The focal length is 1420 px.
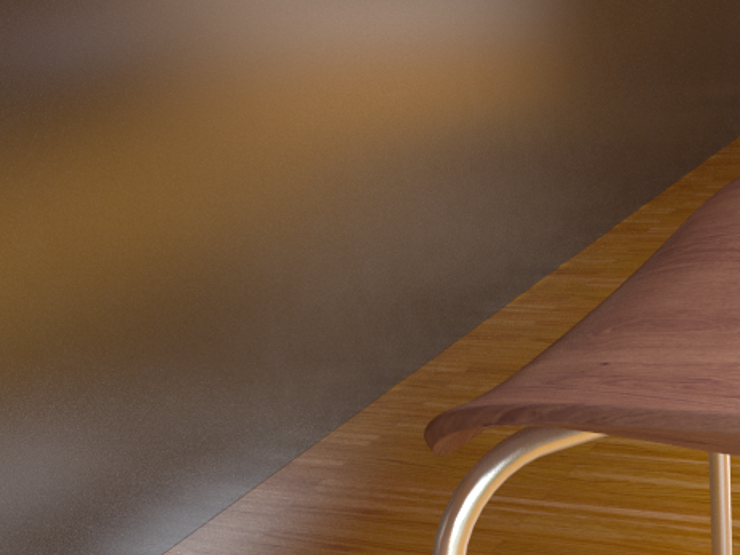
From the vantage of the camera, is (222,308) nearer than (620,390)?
No

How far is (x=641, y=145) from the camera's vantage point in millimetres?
2242

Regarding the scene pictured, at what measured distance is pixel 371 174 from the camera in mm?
1576

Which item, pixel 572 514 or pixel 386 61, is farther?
pixel 386 61

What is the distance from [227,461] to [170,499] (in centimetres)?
8

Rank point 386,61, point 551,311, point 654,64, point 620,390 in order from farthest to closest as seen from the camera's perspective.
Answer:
point 654,64
point 551,311
point 386,61
point 620,390

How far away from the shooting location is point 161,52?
1.28 metres

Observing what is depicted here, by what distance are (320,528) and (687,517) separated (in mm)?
332

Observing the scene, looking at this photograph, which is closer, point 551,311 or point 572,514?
point 572,514

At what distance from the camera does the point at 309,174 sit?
1.48 m

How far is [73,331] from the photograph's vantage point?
1.20m

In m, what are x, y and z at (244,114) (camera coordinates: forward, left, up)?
(1.39, 0.12, 0.16)

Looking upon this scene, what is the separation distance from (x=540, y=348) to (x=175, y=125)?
57cm

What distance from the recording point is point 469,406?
460 mm

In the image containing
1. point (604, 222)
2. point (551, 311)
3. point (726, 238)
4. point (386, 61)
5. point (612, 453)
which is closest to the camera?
point (726, 238)

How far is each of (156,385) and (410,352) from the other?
434mm

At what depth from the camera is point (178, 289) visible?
1.31 m

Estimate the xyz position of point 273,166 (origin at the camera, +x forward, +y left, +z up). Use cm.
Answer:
(143, 9, 11)

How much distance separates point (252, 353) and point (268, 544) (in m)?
0.21

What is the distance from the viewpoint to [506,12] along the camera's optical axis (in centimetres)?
184

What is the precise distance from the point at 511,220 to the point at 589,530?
0.72 meters

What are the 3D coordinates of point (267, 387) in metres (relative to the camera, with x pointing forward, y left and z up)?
(1.42, 0.10, -0.11)

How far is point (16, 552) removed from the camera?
1154mm
